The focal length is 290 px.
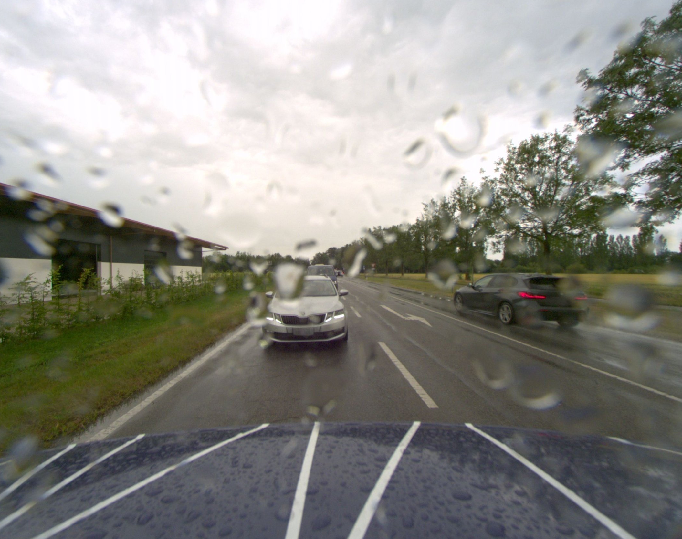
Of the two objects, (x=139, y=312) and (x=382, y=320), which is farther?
(x=139, y=312)

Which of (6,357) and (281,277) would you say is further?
(281,277)

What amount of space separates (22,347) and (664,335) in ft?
54.2

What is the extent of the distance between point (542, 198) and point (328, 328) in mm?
22711

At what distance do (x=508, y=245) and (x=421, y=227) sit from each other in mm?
21378

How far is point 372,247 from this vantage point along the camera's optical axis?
7786 centimetres

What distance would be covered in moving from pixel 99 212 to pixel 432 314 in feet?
90.5

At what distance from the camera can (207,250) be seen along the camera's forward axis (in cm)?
5798

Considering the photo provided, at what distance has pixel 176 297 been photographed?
49.0 feet

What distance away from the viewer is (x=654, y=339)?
737 cm

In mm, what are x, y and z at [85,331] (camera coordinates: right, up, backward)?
(-8049, -1942, -8563)

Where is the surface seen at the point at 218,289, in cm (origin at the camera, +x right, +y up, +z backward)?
(-923, -152, -2121)

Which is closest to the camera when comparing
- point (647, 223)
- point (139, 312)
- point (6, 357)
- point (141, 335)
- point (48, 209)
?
point (6, 357)

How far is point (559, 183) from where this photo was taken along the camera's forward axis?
22001 millimetres

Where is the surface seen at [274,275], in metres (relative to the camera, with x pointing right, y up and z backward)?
(-11.36, -0.99, -48.78)

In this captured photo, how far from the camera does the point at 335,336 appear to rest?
228 inches

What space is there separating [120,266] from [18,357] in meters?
33.2

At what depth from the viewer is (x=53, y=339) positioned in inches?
296

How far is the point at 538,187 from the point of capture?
2333 centimetres

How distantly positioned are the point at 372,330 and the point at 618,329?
495 centimetres

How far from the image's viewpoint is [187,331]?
8.54 meters

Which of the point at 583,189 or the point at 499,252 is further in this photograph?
the point at 499,252

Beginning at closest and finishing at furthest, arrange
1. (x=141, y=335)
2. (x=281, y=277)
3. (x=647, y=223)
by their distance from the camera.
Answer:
(x=141, y=335) < (x=647, y=223) < (x=281, y=277)
